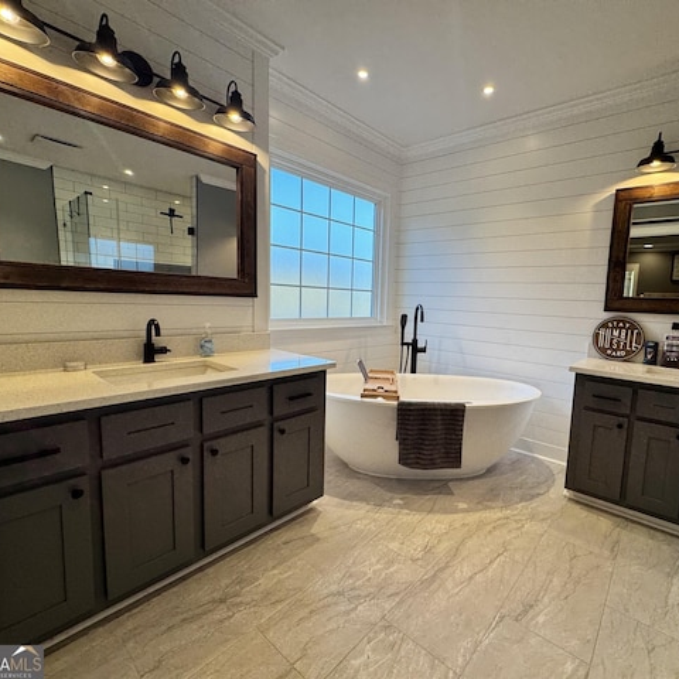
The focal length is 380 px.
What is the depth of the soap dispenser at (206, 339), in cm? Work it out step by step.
Edges: (205, 323), (209, 356)
Real size ≈ 19.5 cm
Size in the image = sqrt((209 - 205)^2 + (356 - 323)^2) = 33 px
Depth = focal length * real size / size in the image = 380 * 19.5 / 33 = 224.5 cm
